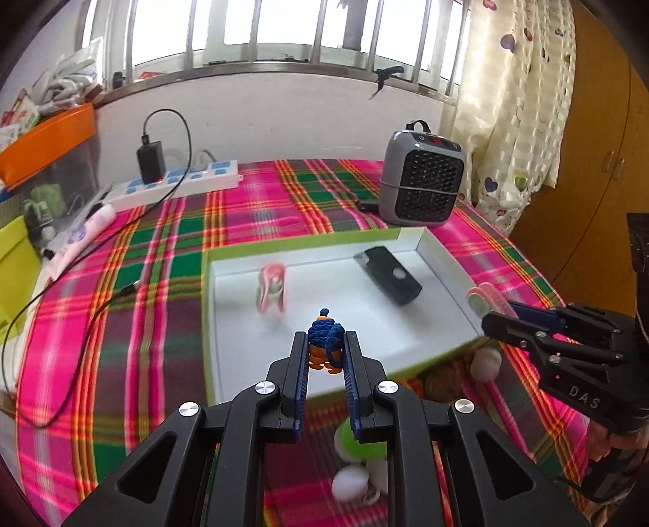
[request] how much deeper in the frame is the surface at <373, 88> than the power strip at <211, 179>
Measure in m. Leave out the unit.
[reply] 0.125
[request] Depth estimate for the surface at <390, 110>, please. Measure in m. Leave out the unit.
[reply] 0.523
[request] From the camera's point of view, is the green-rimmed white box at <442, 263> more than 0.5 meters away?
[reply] No
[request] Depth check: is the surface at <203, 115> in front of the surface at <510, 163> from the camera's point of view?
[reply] Yes
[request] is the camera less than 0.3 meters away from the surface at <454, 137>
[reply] No
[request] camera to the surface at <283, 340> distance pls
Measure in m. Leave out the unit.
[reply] 0.193
